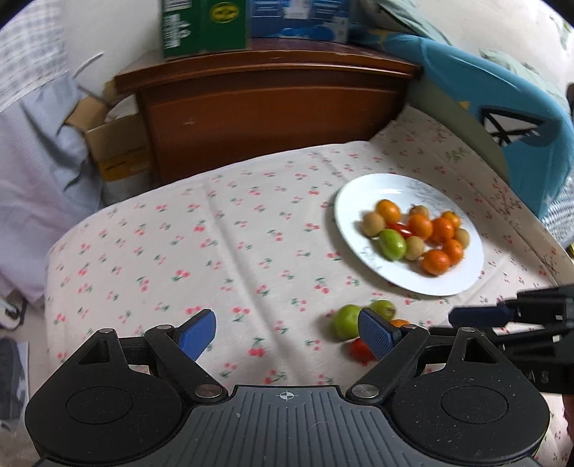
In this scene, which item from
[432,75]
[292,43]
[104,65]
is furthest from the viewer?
[104,65]

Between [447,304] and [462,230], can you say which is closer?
[447,304]

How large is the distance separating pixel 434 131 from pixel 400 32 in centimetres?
25.0

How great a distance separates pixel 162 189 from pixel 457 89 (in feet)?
1.538

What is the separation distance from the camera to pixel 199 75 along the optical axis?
0.281 m

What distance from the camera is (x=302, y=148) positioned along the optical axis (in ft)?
1.445

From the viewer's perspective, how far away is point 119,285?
0.777 ft

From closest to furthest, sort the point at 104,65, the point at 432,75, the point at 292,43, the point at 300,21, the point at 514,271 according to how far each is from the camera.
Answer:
the point at 514,271 → the point at 432,75 → the point at 292,43 → the point at 300,21 → the point at 104,65

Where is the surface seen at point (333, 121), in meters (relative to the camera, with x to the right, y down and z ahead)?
(0.077, -0.214, 0.417)

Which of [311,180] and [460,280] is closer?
[460,280]

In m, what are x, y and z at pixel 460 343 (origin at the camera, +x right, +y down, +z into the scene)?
(0.059, 0.033, 0.074)

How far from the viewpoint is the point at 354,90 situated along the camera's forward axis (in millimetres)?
378

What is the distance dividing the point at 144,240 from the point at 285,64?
290 mm

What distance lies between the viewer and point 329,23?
0.424m

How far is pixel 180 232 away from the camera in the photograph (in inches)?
11.29

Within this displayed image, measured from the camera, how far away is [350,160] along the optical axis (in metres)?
0.406

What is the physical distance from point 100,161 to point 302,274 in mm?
475

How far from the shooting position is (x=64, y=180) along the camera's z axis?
1.234 feet

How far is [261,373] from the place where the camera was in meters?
0.197

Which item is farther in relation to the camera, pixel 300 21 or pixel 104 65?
pixel 104 65

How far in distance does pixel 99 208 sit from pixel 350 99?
0.555 m

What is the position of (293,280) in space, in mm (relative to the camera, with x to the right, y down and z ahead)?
(5, 32, 257)

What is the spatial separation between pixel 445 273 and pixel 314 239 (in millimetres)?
155
